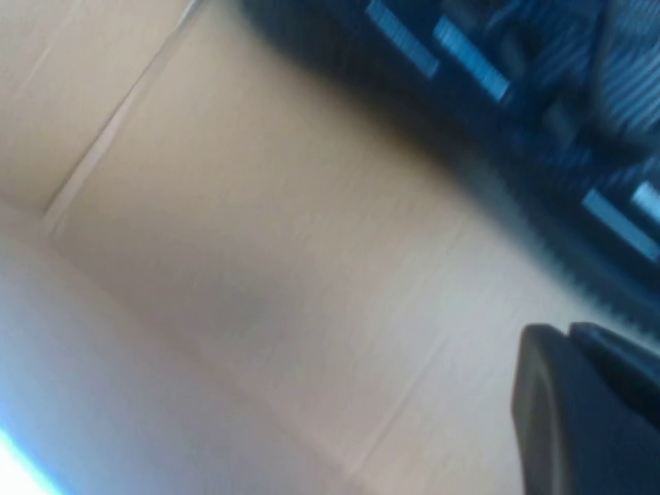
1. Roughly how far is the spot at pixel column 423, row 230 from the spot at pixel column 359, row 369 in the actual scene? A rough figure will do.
6 centimeters
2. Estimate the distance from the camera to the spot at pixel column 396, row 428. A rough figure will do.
22 centimeters
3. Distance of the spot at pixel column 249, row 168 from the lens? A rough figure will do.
24 centimeters
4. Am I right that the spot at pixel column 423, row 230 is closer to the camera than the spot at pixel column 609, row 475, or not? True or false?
false
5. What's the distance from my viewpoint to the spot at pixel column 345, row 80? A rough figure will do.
24 centimeters
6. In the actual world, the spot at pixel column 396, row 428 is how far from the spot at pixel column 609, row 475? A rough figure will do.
16 centimeters
